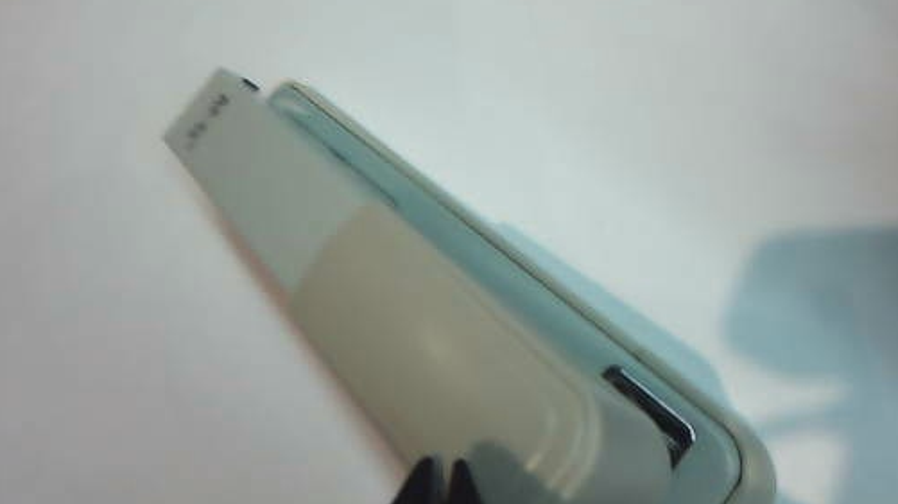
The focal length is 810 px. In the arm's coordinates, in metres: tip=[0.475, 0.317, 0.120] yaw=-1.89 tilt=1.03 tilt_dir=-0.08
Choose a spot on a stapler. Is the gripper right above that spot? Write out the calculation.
Stapler: pixel (619, 481)
Going straight down, the gripper lands at: (502, 487)
Error right in the image: about 0.014 m
Error up in the image: about 0.002 m
Image right, in the arm's axes = (cos(yaw), sin(yaw)) = (cos(-1.89), sin(-1.89)) = (-0.314, -0.949)
Image up, in the arm's axes = (-sin(yaw), cos(yaw)) = (0.949, -0.314)
Move = error right * image right + error up * image up = 0.014 * (-0.314, -0.949) + 0.002 * (0.949, -0.314) = (-0.002, -0.014) m
Goal = tip + move = (0.475, 0.317) + (-0.002, -0.014) = (0.473, 0.303) m
Distance to move = sqrt((-0.002)^2 + (-0.014)^2) = 0.014 m
Lined up (within 0.02 m)? 0.014 < 0.02, so yes
